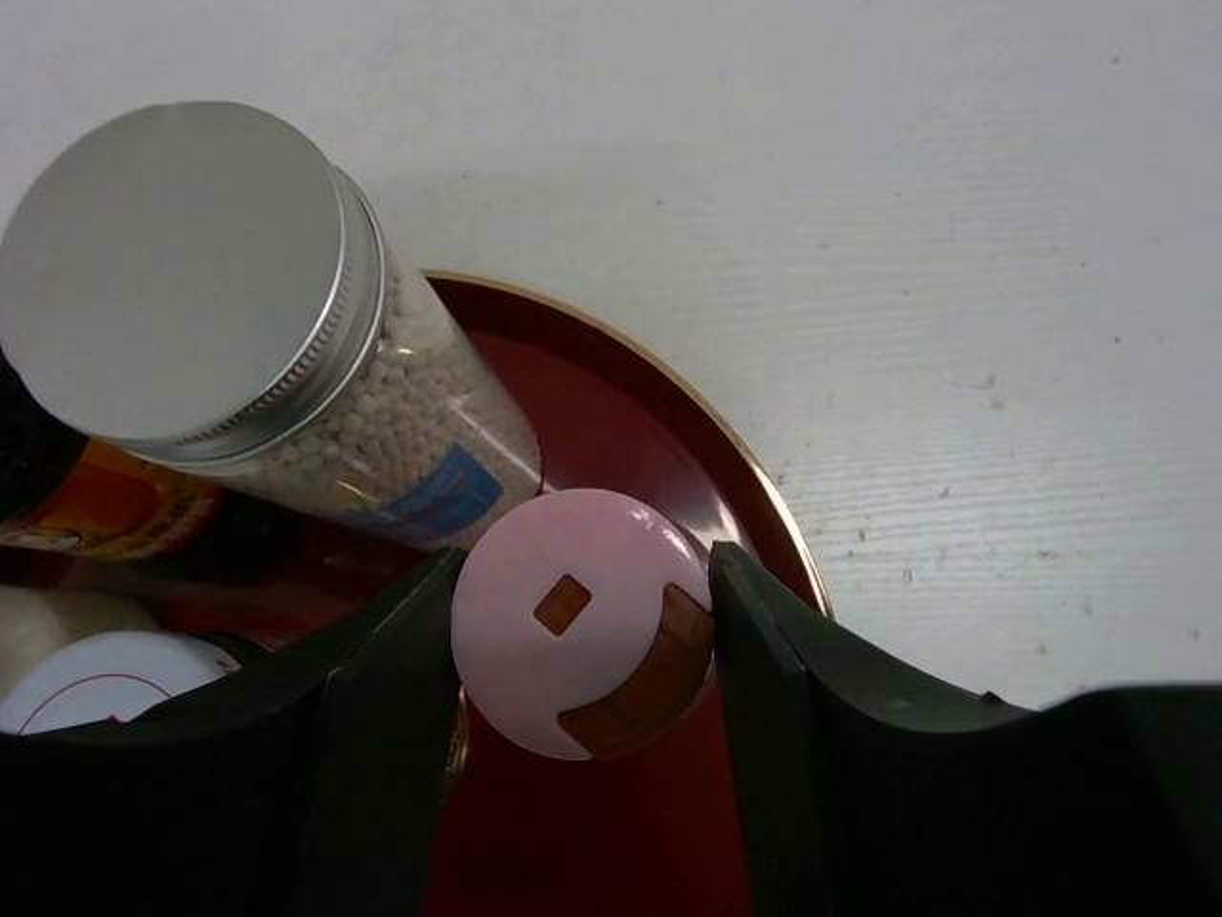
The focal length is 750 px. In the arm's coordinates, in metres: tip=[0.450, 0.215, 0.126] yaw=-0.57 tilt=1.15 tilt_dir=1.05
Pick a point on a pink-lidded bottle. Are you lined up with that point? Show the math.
Pink-lidded bottle: pixel (585, 623)
Going straight down, the gripper lands at: (588, 562)
Gap right in the image ≈ 0.003 m
Gap up in the image ≈ -0.014 m
Image right, in the arm's axes = (cos(yaw), sin(yaw)) = (cos(-0.57), sin(-0.57)) = (0.842, -0.540)
Image up, in the arm's axes = (-sin(yaw), cos(yaw)) = (0.540, 0.842)
Move = gap right × image right + gap up × image up = 0.003 × (0.842, -0.540) + (-0.014) × (0.540, 0.842) = (-0.005, -0.013) m
Target = tip + move = (0.450, 0.215) + (-0.005, -0.013) = (0.445, 0.202) m
Distance to move = √((-0.005)² + (-0.013)²) = 0.014 m
Lined up (within 0.02 m)? 0.014 < 0.02, so yes
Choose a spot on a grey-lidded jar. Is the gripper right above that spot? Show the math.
Grey-lidded jar: pixel (191, 285)
Going straight down, the gripper lands at: (588, 562)
Gap right in the image ≈ -0.052 m
Gap up in the image ≈ 0.034 m
Image right, in the arm's axes = (cos(yaw), sin(yaw)) = (cos(-0.57), sin(-0.57)) = (0.842, -0.540)
Image up, in the arm's axes = (-sin(yaw), cos(yaw)) = (0.540, 0.842)
Move = gap right × image right + gap up × image up = -0.052 × (0.842, -0.540) + 0.034 × (0.540, 0.842) = (-0.025, 0.057) m
Target = tip + move = (0.450, 0.215) + (-0.025, 0.057) = (0.425, 0.272) m
Distance to move = √((-0.025)² + 0.057²) = 0.062 m
Lined up (within 0.02 m)? 0.062 ≥ 0.02, so no
